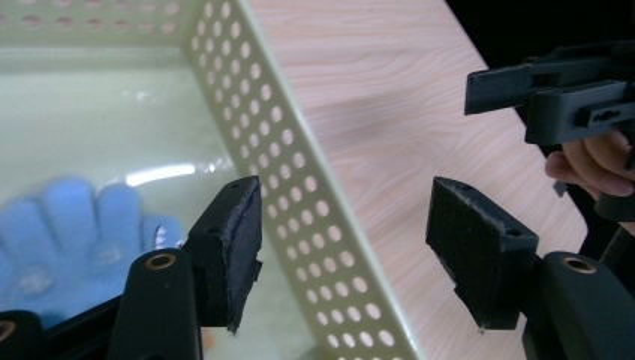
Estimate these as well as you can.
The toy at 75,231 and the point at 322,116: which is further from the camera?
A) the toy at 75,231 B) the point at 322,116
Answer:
B
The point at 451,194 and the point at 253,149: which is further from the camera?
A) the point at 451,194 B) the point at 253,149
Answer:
B
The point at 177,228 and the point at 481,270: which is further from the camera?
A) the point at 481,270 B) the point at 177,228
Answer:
B
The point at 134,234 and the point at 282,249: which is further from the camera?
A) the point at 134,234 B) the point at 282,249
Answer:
B
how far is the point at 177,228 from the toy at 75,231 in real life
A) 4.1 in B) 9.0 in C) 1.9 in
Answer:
C
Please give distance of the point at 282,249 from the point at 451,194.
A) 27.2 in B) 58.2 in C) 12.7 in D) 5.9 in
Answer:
D
